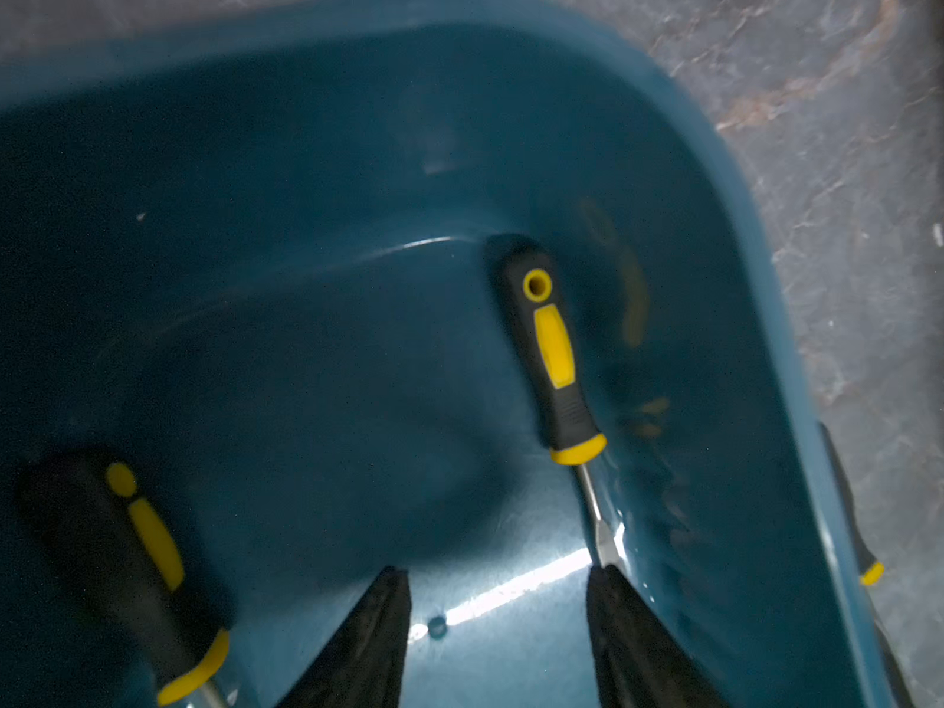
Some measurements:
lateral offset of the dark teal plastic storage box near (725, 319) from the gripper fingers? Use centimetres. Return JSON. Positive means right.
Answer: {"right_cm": 4.4}
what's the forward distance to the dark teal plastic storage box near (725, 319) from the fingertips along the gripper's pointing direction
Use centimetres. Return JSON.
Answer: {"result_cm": 0.8}
